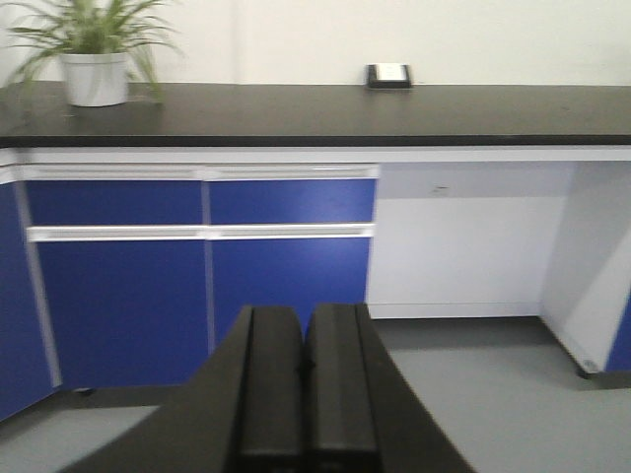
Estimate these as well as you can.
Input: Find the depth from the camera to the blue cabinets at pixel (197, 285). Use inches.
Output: It's about 47.0 inches away.
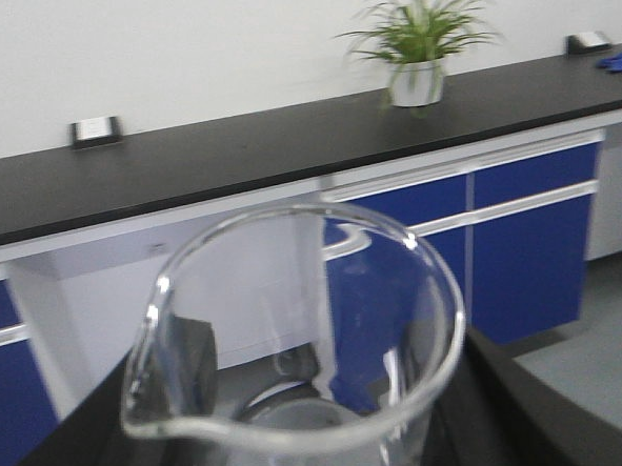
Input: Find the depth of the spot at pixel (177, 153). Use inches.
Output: It's about 58.9 inches away.
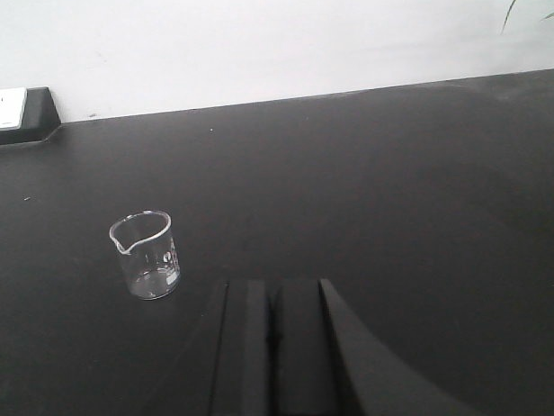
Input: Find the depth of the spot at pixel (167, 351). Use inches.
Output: It's about 13.3 inches away.
